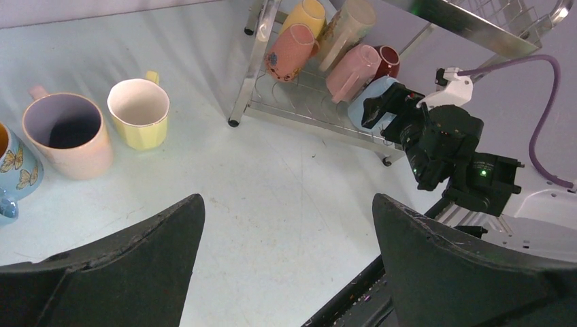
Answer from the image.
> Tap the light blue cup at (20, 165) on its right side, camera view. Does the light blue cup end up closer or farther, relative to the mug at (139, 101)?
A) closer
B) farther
B
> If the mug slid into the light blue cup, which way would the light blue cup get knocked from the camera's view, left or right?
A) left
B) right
A
